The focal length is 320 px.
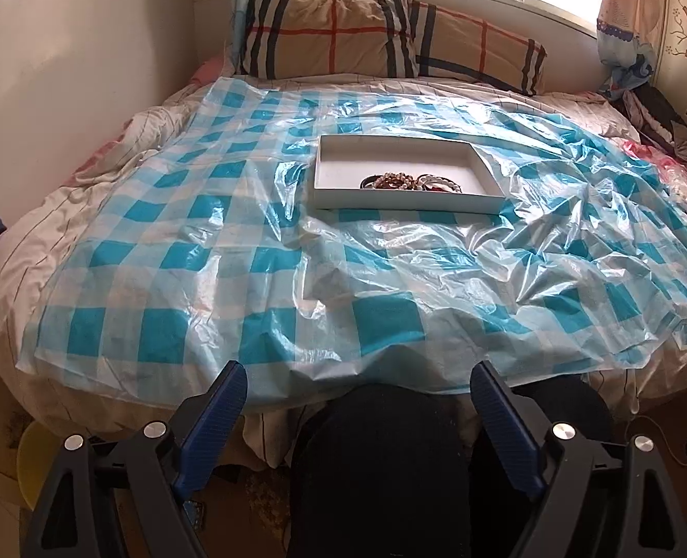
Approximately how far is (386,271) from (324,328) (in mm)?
95

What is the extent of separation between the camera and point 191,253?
1.163 feet

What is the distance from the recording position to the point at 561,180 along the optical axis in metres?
0.510

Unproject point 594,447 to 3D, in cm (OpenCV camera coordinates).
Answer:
(6.8, 4.7, 5.8)

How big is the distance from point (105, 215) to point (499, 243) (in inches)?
23.21

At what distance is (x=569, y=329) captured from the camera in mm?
280

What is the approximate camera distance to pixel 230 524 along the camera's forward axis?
47.4cm

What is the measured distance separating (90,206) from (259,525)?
68.1cm

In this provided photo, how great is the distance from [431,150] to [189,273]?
477mm

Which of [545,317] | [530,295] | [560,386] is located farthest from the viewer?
[530,295]

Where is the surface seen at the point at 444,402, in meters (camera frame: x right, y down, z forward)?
(0.083, 0.103, 0.242)

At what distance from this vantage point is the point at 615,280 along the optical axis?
323 mm

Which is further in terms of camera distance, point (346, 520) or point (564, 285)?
point (564, 285)

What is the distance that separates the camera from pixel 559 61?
3.024 feet

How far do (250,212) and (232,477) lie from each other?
522 millimetres

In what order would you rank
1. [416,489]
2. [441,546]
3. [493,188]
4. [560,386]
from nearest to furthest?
[441,546]
[416,489]
[560,386]
[493,188]

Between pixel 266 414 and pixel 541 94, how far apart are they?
58.83 inches

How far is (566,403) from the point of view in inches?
8.29

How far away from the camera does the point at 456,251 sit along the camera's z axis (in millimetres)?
388

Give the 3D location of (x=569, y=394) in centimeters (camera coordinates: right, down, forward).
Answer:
(19.8, 10.3, 21.6)

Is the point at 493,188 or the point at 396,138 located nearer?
the point at 493,188

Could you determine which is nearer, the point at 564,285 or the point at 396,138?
the point at 564,285

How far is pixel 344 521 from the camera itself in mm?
158
